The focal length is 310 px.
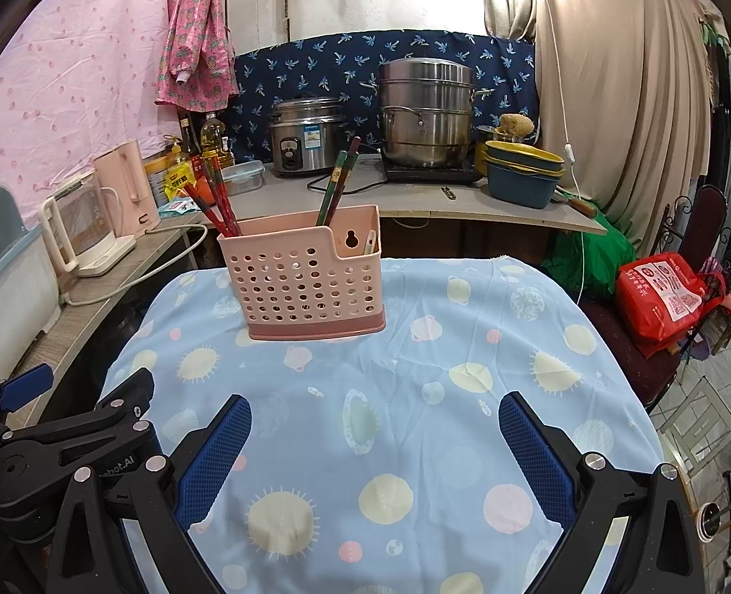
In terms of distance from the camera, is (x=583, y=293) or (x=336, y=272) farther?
(x=583, y=293)

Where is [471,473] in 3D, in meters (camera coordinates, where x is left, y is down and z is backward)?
(-0.094, 0.156, -0.229)

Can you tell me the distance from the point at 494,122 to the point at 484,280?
85.2 centimetres

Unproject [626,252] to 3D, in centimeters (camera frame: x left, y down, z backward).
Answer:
(-89.5, -16.8, -76.6)

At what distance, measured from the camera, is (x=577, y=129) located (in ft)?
2.572

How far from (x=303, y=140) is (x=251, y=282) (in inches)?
26.40

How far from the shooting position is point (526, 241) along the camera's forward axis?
79.4 cm

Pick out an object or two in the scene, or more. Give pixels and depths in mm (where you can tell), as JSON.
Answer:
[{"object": "blue planet-print cloth", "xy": [423, 376], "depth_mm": 315}, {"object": "rice cooker", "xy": [306, 137], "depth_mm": 830}, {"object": "red bag", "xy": [666, 291]}, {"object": "pink perforated utensil holder", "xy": [306, 279], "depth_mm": 341}, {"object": "steamer pot", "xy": [425, 113], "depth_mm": 688}, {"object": "glass kettle", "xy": [85, 228]}]

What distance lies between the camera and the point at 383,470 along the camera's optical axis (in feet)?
0.794

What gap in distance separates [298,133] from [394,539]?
3.157 ft

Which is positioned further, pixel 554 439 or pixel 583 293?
pixel 583 293

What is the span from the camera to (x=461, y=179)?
2.619 feet

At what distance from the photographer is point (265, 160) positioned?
3.931ft

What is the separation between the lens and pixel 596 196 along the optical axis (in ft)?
3.033

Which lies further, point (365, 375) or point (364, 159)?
point (364, 159)

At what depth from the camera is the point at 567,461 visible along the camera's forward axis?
5.8 centimetres

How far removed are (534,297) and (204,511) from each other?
43.3cm

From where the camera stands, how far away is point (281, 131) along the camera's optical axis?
2.714 ft
